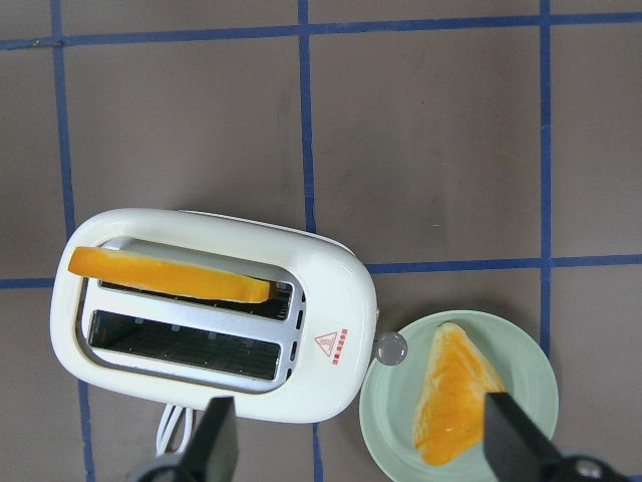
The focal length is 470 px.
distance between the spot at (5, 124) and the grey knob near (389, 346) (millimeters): 434
